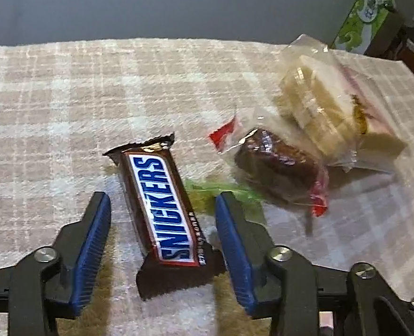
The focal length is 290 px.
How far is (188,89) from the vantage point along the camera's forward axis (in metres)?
0.199

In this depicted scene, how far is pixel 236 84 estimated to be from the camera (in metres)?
0.219

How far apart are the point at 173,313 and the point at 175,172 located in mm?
68

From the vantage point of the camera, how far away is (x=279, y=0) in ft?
2.171

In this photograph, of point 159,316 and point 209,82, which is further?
point 209,82

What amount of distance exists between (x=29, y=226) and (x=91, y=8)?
573 mm

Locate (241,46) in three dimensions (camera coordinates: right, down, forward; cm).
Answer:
(3.5, -11.2, 25.3)

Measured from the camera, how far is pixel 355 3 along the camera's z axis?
70.7cm

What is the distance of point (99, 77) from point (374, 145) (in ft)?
0.629

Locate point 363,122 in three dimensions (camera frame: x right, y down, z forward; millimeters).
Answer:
(92, -22, 149)

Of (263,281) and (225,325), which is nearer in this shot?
(263,281)

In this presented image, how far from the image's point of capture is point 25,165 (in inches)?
5.23

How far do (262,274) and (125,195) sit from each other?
0.089 metres

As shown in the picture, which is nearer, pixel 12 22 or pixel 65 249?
pixel 65 249

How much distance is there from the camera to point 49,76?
0.168 meters

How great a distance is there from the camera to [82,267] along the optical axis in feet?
0.251

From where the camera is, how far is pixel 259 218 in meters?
0.163

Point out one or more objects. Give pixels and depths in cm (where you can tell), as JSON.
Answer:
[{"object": "green wrapper", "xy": [207, 191], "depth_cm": 16.1}, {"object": "clear packet", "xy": [278, 165]}, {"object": "bagged sandwich", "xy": [324, 104], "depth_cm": 16.3}]
